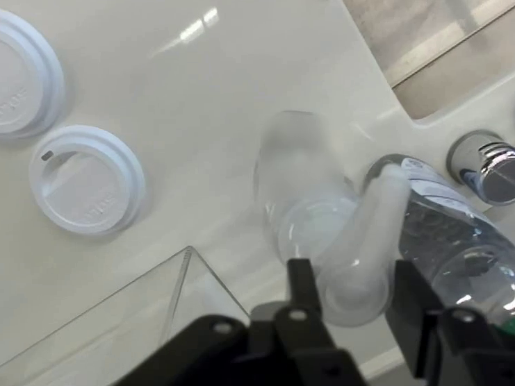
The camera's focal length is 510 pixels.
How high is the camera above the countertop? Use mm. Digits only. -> 395
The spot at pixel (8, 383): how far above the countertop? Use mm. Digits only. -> 0
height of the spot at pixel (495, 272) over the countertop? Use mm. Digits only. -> 181
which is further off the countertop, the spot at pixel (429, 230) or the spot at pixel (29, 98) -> spot at pixel (429, 230)
